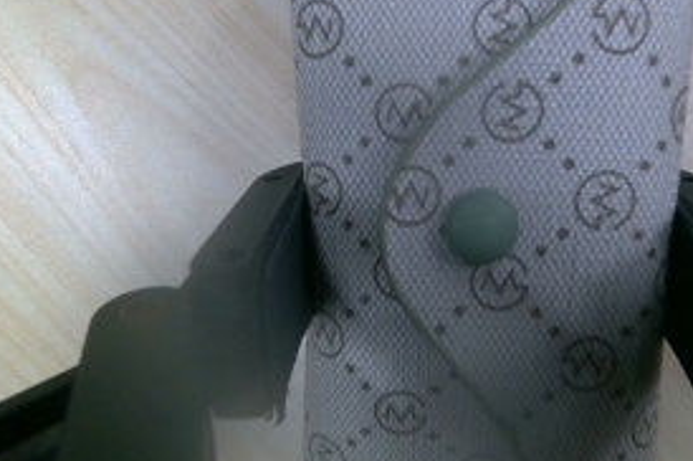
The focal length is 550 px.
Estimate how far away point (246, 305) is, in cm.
6.6
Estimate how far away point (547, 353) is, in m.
0.07
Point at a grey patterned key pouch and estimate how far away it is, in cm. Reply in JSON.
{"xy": [496, 196], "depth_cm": 6.8}
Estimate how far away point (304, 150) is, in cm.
7.8
